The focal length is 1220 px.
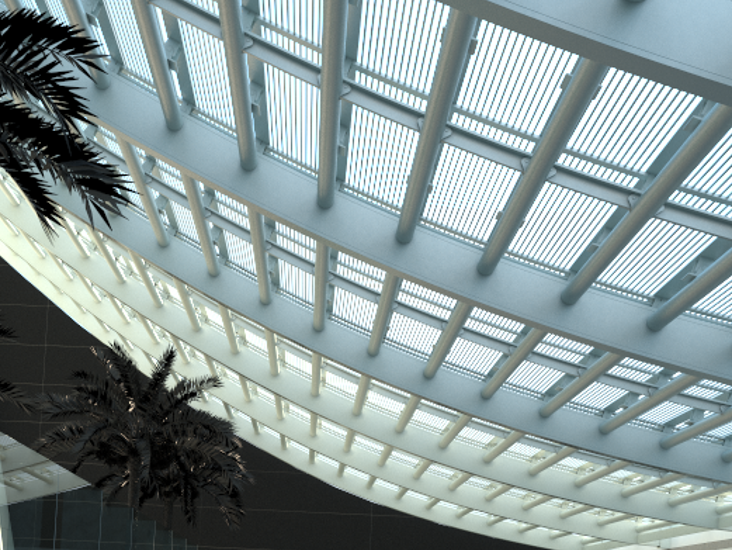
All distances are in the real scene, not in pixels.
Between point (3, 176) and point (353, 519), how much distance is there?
17.2 meters

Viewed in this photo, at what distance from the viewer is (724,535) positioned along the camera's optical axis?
89.9 feet

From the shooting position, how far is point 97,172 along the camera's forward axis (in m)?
8.08

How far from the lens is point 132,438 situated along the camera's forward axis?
26.2 meters

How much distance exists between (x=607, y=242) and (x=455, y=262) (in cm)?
239

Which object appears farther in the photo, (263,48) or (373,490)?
(373,490)

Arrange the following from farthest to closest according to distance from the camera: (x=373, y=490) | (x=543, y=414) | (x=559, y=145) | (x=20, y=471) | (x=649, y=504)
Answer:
(x=373, y=490) → (x=649, y=504) → (x=543, y=414) → (x=20, y=471) → (x=559, y=145)

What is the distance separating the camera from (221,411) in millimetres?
37734

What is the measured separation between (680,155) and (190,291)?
47.7ft

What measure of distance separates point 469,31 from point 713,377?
6200mm

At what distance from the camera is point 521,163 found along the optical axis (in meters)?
11.1

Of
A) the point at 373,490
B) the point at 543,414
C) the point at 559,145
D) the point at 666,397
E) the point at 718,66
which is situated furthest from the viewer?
the point at 373,490

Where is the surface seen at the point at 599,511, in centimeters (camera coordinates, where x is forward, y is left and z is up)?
(3148, -595, -598)

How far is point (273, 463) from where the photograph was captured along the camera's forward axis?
3789cm

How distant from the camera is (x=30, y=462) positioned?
11378 millimetres

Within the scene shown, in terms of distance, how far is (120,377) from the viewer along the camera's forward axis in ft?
89.1

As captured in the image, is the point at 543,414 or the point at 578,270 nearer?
the point at 578,270

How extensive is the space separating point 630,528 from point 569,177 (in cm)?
2206

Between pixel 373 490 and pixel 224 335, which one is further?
pixel 373 490

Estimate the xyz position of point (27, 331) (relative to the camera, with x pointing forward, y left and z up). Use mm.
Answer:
(38620, 10757, -1675)

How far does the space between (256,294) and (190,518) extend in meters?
17.8

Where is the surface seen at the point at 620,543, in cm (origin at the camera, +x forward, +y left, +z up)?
(3290, -681, -713)

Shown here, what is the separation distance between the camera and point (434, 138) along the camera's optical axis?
11006 millimetres
